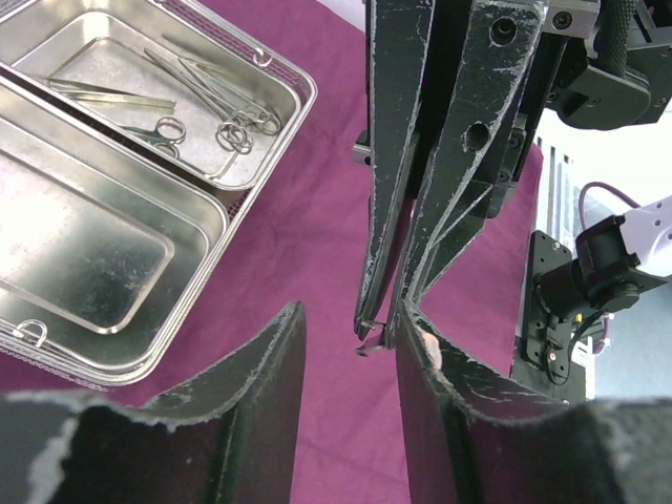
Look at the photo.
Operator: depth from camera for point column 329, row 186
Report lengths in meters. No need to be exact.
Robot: approximately 0.50 meters
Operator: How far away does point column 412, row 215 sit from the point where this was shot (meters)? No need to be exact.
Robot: approximately 0.16 meters
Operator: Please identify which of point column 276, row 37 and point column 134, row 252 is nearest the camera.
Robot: point column 134, row 252
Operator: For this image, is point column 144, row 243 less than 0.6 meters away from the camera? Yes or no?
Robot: yes
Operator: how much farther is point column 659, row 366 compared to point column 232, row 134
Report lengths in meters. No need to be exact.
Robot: approximately 0.14 meters
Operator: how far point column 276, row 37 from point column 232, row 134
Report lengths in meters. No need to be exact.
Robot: approximately 0.18 meters
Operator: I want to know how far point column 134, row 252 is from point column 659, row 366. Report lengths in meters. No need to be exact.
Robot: approximately 0.68 meters
